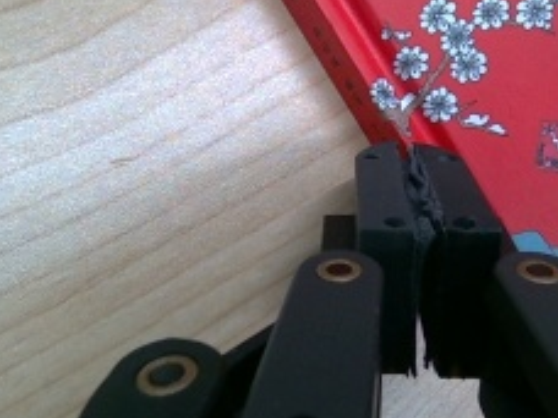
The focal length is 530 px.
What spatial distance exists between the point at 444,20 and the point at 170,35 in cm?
5.2

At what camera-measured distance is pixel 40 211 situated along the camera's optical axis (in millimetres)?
93

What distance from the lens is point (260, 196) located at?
0.103 m

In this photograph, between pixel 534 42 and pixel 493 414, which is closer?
pixel 493 414

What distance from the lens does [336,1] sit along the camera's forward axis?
0.302 ft

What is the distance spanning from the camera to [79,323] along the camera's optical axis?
0.301 ft

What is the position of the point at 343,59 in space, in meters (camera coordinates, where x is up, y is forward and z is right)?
(0.027, 0.093, 0.012)

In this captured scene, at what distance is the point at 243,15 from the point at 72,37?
3.2 centimetres

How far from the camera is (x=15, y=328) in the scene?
0.293 feet

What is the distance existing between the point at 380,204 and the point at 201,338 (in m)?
0.042

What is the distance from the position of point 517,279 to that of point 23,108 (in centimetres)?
8.3

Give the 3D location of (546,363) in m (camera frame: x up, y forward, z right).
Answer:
(-0.016, 0.053, 0.028)

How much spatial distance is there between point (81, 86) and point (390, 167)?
0.056 m

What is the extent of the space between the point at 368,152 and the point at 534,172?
0.034m

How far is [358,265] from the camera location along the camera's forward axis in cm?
6.9

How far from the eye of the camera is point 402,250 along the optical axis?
70 mm

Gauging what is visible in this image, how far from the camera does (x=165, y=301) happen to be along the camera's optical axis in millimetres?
96

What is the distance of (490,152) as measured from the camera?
0.312 ft

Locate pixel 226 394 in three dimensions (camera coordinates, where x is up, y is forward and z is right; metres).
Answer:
(-0.020, 0.061, -0.006)

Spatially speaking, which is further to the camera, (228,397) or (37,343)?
(37,343)

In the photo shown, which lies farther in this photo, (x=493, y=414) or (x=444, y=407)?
(x=444, y=407)
